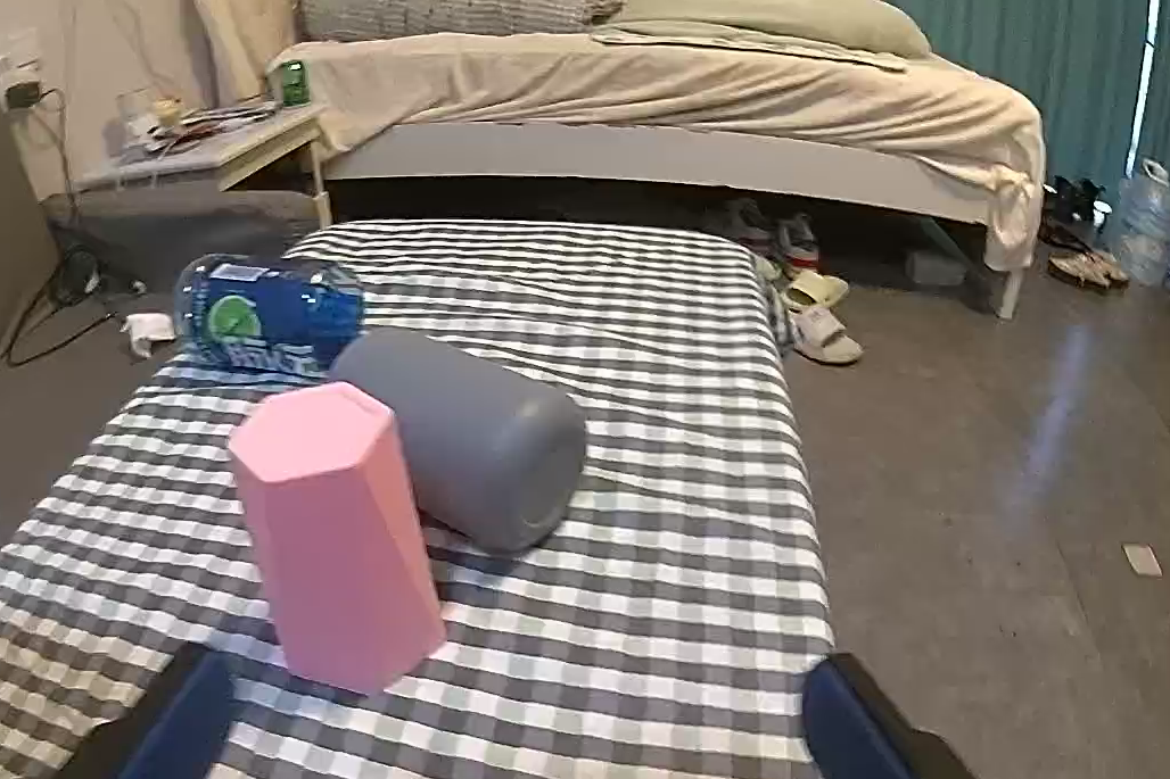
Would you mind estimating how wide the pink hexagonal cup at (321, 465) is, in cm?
about 5.4 cm
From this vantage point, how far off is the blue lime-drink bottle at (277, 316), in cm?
about 37.8 cm
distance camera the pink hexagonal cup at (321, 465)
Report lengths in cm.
about 19.6 cm
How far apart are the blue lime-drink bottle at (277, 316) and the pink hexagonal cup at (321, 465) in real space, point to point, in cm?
about 21.4 cm
